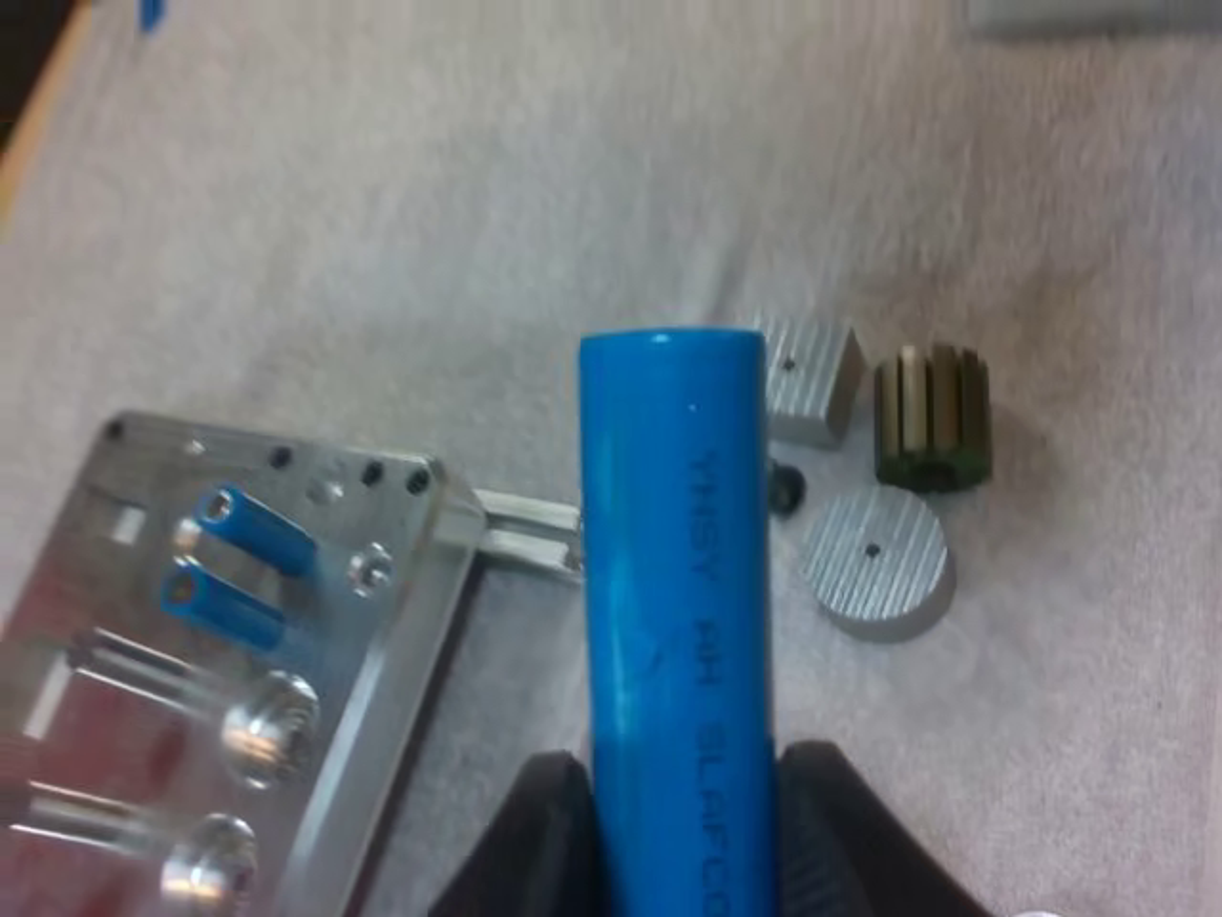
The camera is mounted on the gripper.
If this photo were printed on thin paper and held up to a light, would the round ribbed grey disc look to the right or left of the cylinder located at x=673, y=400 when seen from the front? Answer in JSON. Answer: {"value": "right"}
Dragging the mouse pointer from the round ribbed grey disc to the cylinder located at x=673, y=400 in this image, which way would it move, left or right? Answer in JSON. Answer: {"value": "left"}
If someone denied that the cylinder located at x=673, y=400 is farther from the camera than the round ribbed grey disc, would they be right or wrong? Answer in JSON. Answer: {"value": "right"}
